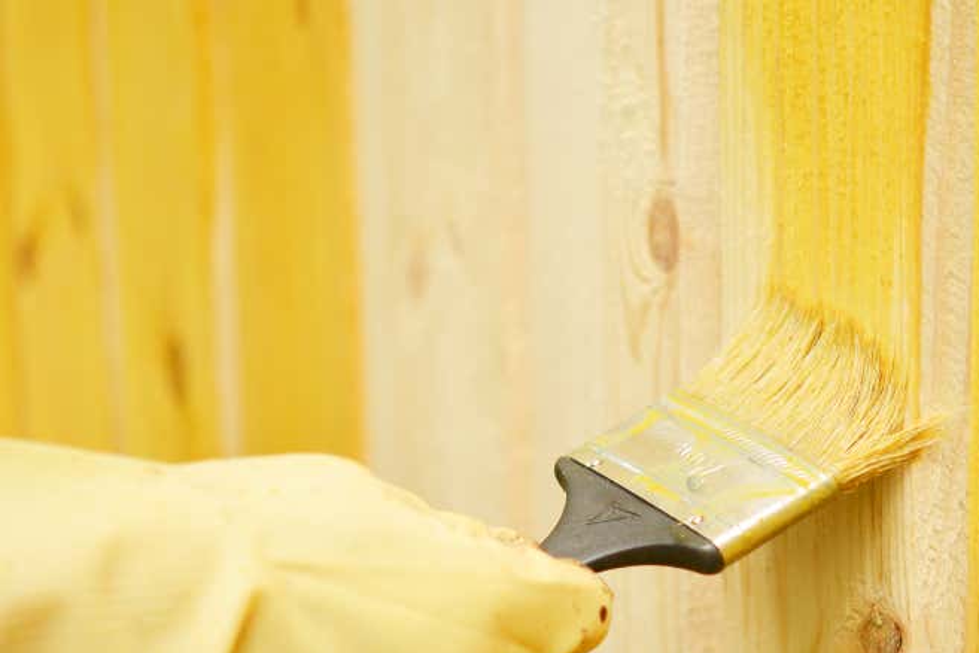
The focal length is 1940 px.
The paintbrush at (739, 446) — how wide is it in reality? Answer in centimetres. 5.3 centimeters.
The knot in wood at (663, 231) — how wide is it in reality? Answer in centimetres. 1.1 centimeters.
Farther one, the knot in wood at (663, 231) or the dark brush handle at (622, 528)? The knot in wood.
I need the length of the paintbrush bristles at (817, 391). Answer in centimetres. 6.7 centimeters.
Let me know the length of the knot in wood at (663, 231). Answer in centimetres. 2.8 centimeters.
